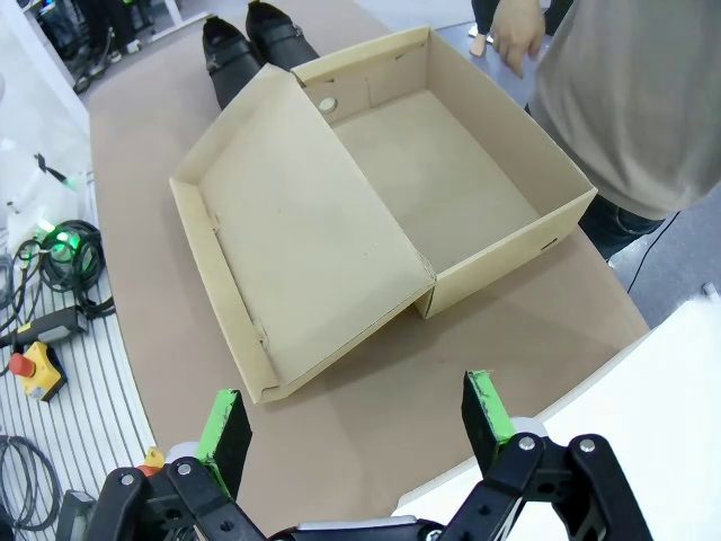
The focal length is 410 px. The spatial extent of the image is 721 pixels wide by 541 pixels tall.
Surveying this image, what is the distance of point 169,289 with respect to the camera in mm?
492

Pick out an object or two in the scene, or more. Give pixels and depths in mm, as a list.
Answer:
- shoes (254,35): 577 mm
- box (451,168): 528 mm

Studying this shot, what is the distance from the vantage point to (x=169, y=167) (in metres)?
0.57

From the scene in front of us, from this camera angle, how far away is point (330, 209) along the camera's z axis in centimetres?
40.7

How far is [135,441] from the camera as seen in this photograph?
53.4 centimetres

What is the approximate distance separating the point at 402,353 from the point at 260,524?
0.25 meters

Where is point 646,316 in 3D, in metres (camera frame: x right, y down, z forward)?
(1.094, 0.144, 1.285)

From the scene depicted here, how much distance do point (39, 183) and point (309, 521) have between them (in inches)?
28.64

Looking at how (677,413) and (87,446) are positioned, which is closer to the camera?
(677,413)

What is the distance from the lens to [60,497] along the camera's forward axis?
0.49 m

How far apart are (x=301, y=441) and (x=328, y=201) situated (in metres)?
0.26

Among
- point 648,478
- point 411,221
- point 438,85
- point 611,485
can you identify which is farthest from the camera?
point 438,85

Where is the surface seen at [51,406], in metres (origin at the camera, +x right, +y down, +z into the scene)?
(-0.564, 0.233, 0.562)

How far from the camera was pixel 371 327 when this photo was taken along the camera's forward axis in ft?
1.17

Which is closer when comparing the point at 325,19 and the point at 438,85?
the point at 438,85

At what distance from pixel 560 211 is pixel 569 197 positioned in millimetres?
72

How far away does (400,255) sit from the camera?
360 mm

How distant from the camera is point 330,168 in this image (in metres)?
0.41
